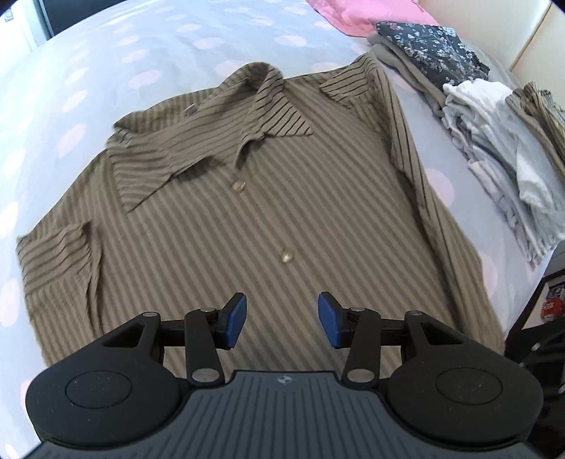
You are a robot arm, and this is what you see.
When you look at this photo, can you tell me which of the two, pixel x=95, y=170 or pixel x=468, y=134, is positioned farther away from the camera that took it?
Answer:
Pixel x=468, y=134 is deeper.
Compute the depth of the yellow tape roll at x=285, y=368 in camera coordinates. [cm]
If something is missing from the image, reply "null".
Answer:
null
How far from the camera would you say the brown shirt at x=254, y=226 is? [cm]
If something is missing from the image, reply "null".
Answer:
About 27.9 centimeters.
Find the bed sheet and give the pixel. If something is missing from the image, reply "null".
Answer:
x=105, y=63
